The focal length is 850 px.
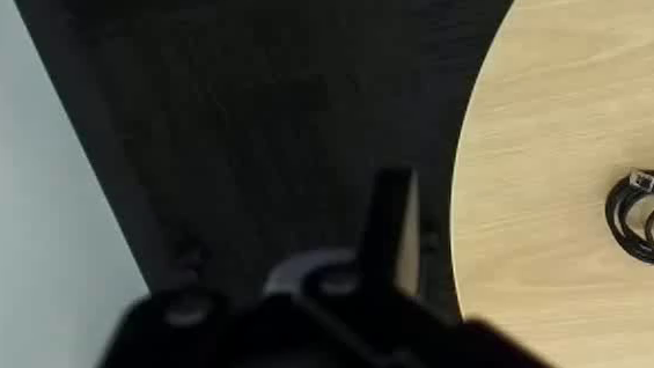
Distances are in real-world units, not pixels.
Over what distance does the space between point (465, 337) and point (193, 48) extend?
64.13 inches

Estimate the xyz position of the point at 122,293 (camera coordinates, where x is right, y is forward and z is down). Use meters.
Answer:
(-0.400, 1.843, 0.215)

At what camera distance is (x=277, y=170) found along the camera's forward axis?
1.758 m

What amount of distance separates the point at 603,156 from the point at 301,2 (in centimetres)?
97.0

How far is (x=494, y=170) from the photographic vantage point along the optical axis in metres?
0.733

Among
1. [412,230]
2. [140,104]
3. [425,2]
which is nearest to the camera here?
[412,230]

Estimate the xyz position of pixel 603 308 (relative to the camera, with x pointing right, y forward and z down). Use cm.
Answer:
(25.2, 75.8, 11.5)

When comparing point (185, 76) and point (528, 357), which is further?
point (185, 76)

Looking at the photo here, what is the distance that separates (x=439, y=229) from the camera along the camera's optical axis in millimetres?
1715

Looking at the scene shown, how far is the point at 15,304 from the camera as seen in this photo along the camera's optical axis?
5.175 feet

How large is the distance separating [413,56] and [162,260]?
73.5 cm

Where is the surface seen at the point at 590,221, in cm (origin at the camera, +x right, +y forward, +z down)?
(23.0, 72.4, 3.5)

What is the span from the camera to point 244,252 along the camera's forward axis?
1881mm

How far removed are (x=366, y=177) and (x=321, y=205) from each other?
0.120m

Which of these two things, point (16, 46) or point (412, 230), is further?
point (16, 46)

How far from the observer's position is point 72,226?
1.730 m

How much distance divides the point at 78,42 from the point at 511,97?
4.060 ft

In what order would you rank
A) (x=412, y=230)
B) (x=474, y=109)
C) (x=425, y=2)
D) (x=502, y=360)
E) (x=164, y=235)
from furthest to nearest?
(x=164, y=235) → (x=425, y=2) → (x=474, y=109) → (x=412, y=230) → (x=502, y=360)

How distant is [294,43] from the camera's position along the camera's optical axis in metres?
1.613

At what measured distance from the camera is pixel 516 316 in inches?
31.19

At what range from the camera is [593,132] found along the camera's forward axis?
689 mm

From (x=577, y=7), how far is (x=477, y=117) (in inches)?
5.07
